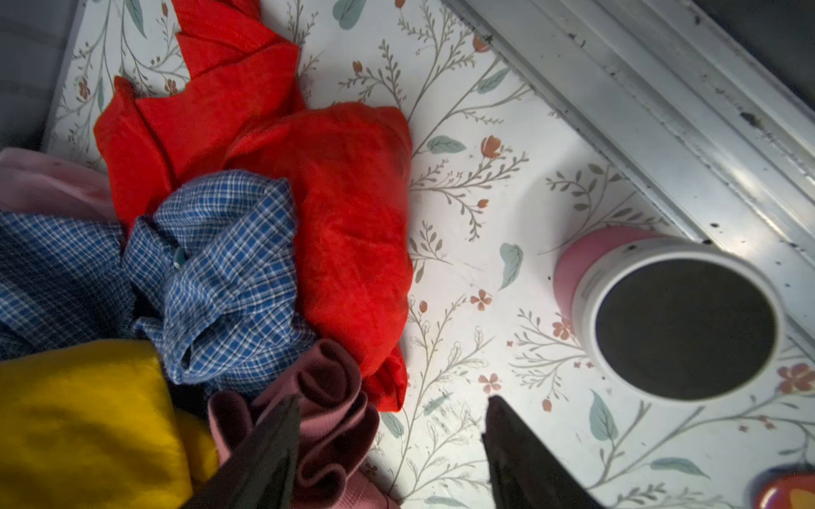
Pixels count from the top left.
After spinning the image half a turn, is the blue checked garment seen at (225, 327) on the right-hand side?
Yes.
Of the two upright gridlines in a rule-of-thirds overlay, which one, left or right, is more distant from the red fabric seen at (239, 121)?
Right.
